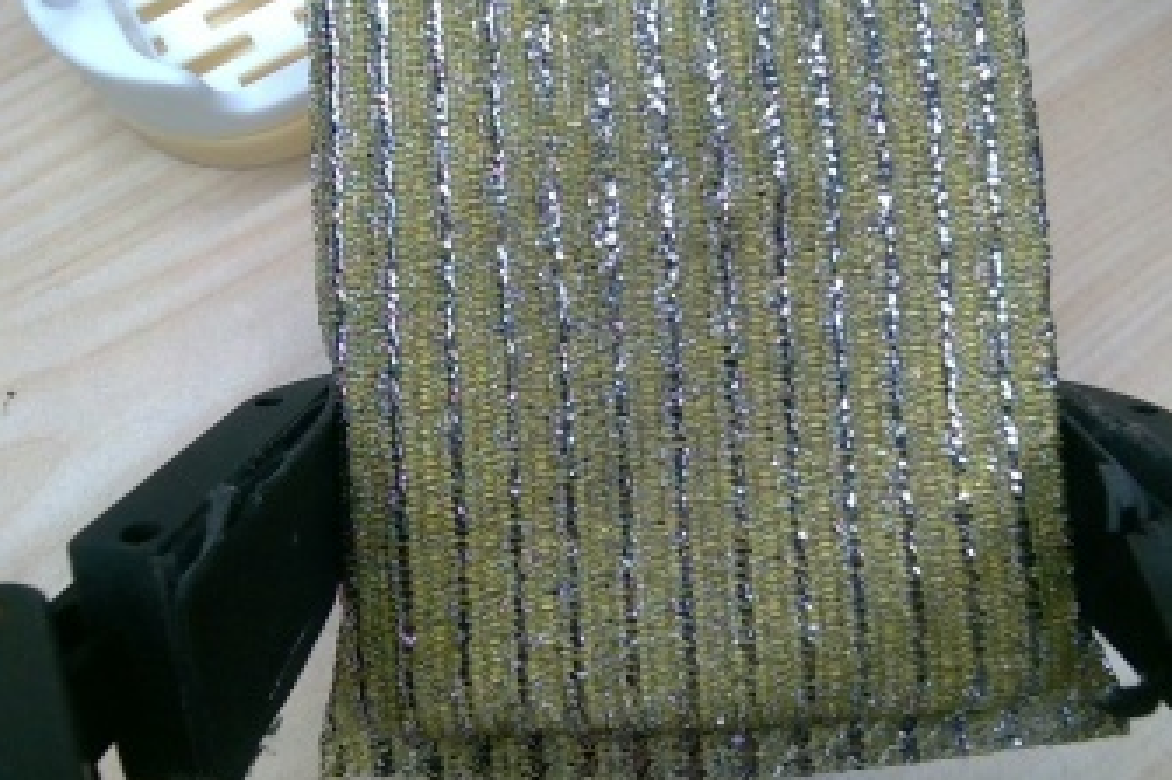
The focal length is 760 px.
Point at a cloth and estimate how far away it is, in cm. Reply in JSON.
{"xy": [680, 201], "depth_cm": 8.2}
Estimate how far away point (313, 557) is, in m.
0.078
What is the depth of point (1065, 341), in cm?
15.2
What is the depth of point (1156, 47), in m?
0.174
